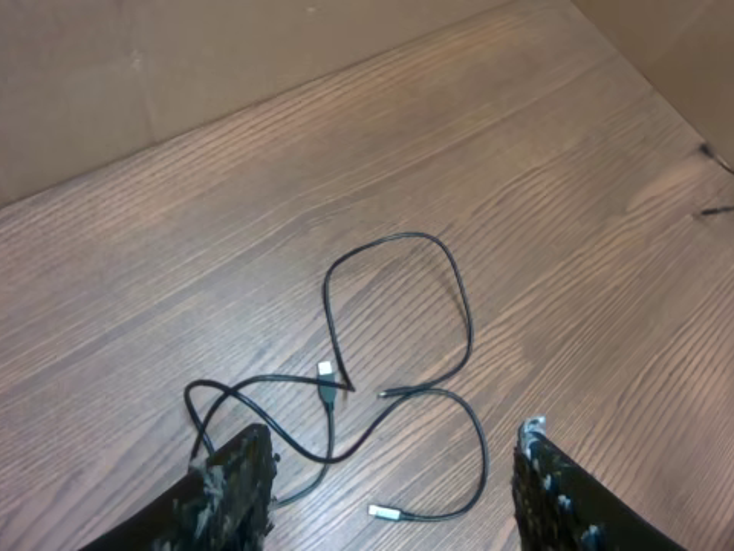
**Question:** Depth of the spot at (514, 293) from the viewer?
A. 122 inches
B. 40 inches
C. 23 inches
D. 70 inches
**Answer:** C

**Question:** From where this photo was taken, how far away is the spot at (375, 225)?
A. 14 inches
B. 23 inches
**Answer:** B

**Question:** Which is further into the scene, the spot at (155, 48) or the spot at (202, 150)?
A. the spot at (202, 150)
B. the spot at (155, 48)
**Answer:** A

**Question:** Identify the one closer to the camera: the spot at (589, 28) or the spot at (363, 132).
A. the spot at (589, 28)
B. the spot at (363, 132)
**Answer:** B

**Question:** If I'm looking through this camera, how far away is the spot at (204, 46)?
A. 20 inches
B. 12 inches
C. 7 inches
D. 4 inches
**Answer:** A

**Question:** Can you measure the spot at (589, 28) to the spot at (155, 48)?
A. 29 inches
B. 53 inches
**Answer:** A

